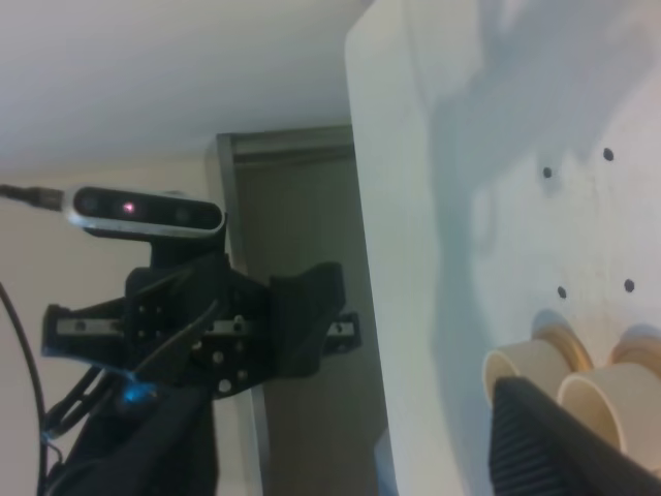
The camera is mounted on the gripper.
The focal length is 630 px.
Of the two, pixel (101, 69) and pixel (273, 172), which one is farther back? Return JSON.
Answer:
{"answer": "pixel (273, 172)"}
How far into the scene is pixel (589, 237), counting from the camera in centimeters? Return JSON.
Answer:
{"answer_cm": 38.1}
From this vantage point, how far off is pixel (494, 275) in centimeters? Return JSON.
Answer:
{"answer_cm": 49.9}
